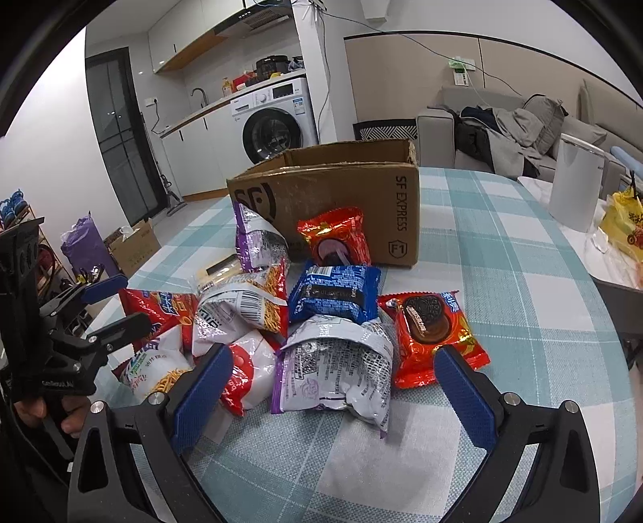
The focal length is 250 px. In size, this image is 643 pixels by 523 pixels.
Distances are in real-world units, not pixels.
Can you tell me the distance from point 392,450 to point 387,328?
0.316ft

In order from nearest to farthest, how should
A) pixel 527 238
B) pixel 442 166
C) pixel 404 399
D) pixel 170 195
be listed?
pixel 404 399 → pixel 527 238 → pixel 442 166 → pixel 170 195

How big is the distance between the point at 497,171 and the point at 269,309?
124.7 cm

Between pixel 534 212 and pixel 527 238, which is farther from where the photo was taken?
pixel 534 212

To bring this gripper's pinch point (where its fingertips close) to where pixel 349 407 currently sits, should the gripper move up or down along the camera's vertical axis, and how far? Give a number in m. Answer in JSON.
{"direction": "down", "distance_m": 0.041}

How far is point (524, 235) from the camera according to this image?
0.834 feet

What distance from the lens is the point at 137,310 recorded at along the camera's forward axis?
163 mm

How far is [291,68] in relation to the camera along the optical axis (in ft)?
3.89

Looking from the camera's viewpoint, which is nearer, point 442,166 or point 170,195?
point 442,166

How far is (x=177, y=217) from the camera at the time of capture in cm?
205.7

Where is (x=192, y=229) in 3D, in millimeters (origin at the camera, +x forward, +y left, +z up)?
(446, 292, 104)

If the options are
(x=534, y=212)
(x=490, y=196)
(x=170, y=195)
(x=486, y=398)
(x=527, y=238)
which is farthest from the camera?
(x=170, y=195)

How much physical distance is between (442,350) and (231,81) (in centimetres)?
266.5

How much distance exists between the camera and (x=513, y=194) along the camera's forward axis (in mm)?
351

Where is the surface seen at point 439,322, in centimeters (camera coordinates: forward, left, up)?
(15.4, -7.2, -2.9)

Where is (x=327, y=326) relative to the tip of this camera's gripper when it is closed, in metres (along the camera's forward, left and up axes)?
(0.012, 0.004, 0.009)

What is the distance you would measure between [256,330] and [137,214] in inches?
105.41

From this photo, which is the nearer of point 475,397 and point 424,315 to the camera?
point 475,397

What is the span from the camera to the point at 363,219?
0.711 ft

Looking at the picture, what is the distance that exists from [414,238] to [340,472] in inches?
7.63

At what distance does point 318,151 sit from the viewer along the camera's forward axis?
332 mm

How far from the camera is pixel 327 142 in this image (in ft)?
4.75

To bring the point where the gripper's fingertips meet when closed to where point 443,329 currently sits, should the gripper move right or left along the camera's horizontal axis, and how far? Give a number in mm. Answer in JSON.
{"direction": "right", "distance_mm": 71}

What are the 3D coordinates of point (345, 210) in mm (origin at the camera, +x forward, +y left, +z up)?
(206, -10, 59)

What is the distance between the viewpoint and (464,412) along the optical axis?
0.07m

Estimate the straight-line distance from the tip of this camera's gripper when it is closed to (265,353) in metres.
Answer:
0.06

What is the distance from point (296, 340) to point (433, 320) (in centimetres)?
9.1
